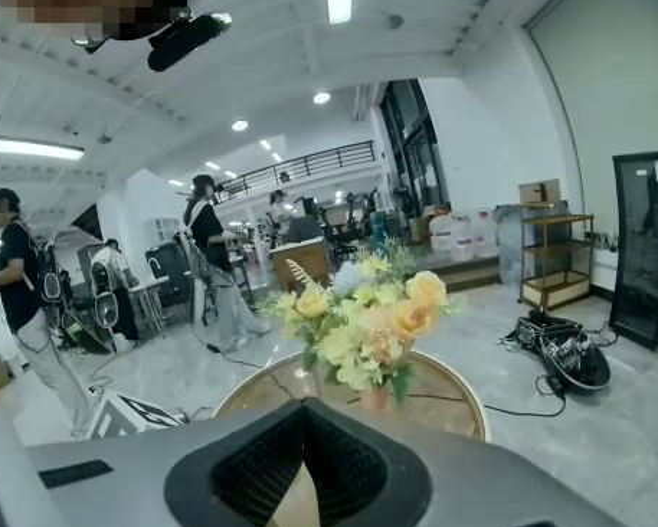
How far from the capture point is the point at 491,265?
2.32 meters

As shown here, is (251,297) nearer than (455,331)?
No

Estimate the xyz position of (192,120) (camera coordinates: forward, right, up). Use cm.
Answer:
(239.8, -176.8, 201.4)

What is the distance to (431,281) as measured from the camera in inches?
8.23

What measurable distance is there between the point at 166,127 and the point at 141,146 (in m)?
0.68

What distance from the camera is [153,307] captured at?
2522 millimetres

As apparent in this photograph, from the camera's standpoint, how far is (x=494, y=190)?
8.298ft

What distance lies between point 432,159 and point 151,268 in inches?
217.09

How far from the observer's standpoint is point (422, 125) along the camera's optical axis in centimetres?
426.8

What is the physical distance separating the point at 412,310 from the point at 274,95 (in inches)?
125.44

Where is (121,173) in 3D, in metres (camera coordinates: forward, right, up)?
(2.509, -3.209, 1.576)

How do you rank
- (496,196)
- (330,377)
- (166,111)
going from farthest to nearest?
(496,196) > (166,111) > (330,377)

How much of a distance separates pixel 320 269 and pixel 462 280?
150.3 centimetres

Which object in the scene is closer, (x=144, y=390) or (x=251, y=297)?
(x=144, y=390)

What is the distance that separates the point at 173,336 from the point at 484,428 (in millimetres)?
3226

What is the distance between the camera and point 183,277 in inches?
120.48

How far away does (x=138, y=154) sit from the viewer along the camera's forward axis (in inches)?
95.23

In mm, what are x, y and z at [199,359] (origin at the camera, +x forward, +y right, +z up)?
(1638, -1169, -851)

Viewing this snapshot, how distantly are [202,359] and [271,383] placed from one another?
1.49 m

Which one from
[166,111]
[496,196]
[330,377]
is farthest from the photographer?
[496,196]

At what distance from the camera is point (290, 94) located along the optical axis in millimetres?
2427

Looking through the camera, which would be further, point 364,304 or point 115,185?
point 115,185

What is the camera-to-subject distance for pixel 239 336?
1.93 metres
